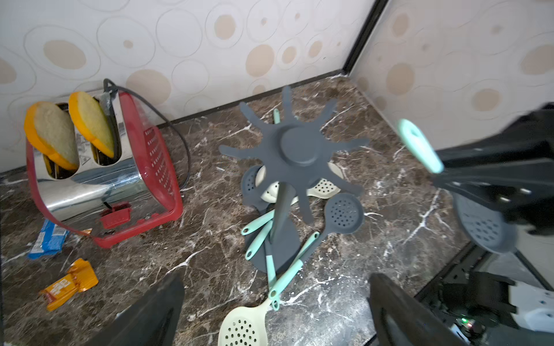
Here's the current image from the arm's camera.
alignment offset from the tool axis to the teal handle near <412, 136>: right: 4.2 inches, then up: 1.7 inches
